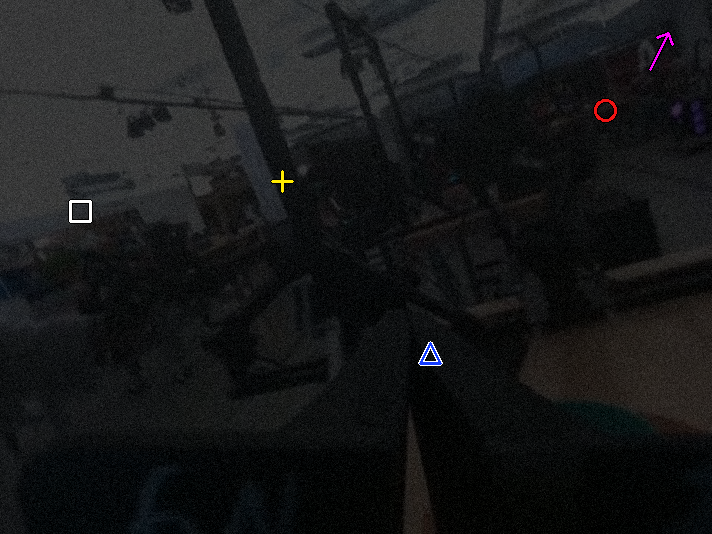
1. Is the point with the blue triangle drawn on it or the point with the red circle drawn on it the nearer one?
Closer: the point with the blue triangle drawn on it
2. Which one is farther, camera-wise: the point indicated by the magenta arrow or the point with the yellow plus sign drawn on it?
It's the point indicated by the magenta arrow.
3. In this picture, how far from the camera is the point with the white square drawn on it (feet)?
The point with the white square drawn on it sits about 15.6 feet away.
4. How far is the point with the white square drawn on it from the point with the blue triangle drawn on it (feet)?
They're about 17.8 feet apart.
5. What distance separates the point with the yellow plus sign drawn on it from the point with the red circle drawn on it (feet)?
Around 18.6 feet, point to point.
